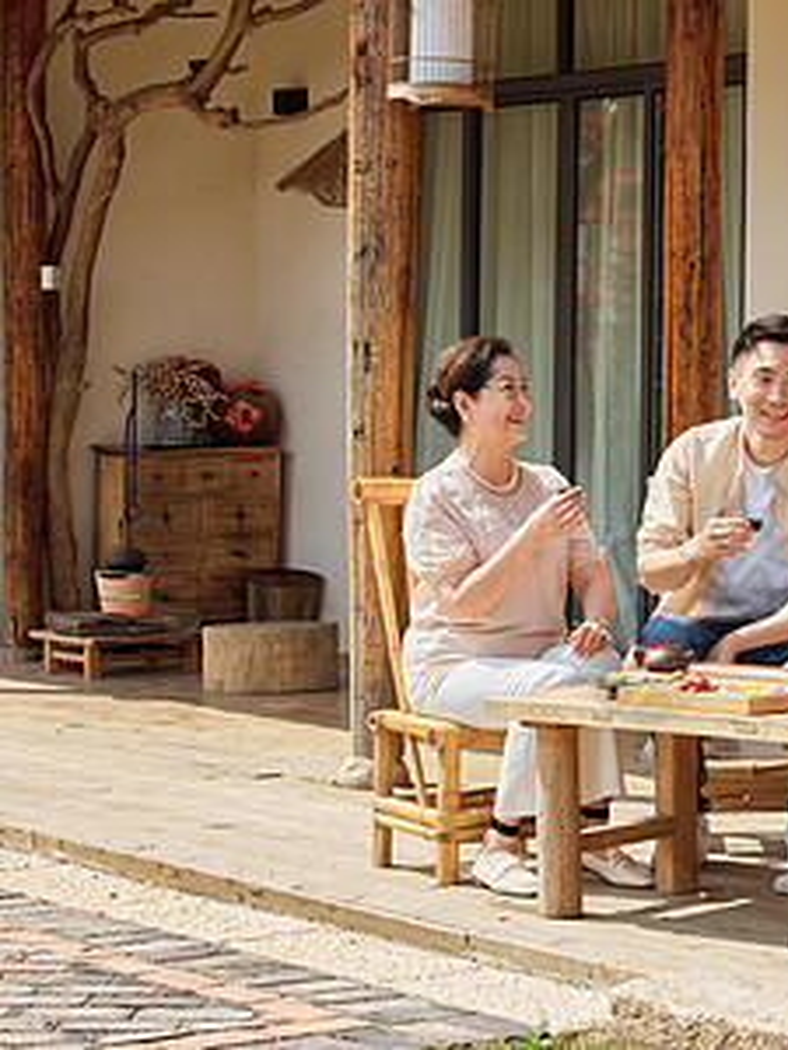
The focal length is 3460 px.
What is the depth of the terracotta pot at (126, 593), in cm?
1385.5
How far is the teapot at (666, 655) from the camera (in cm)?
723.9
